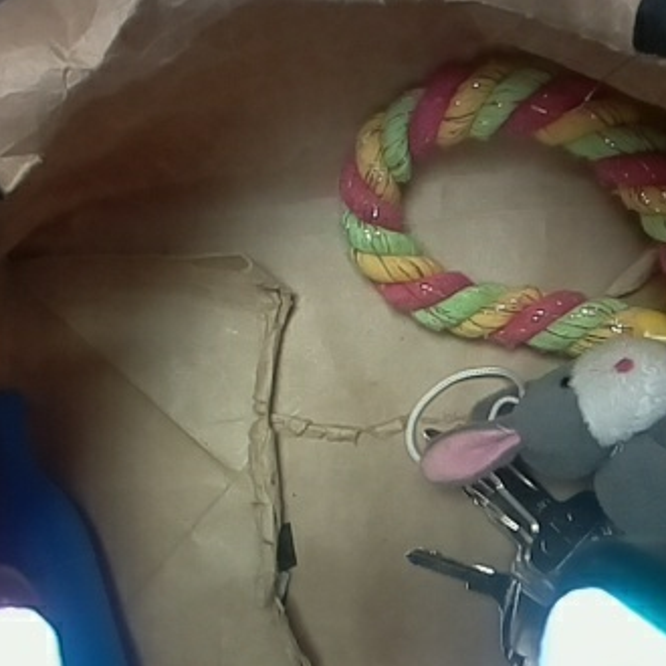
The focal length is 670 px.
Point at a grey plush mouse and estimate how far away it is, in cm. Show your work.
Pixel: (624, 418)
Edge pixels: (605, 508), (652, 341)
Size in the image = √((652 - 605)² + (508 - 341)²) = 173 px
Actual size ≈ 4.0 cm
Distance = focal length · actual size / size in the image = 670 · 4.0 / 173 = 15.5 cm
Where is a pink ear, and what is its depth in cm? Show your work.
Pixel: (463, 455)
Edge pixels: (422, 459), (514, 451)
Size in the image = √((514 - 422)² + (459 - 451)²) = 92 px
Actual size ≈ 2.2 cm
Distance = focal length · actual size / size in the image = 670 · 2.2 / 92 = 16.0 cm
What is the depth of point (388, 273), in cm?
19.1
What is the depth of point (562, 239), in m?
0.196
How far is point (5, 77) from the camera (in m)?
0.110
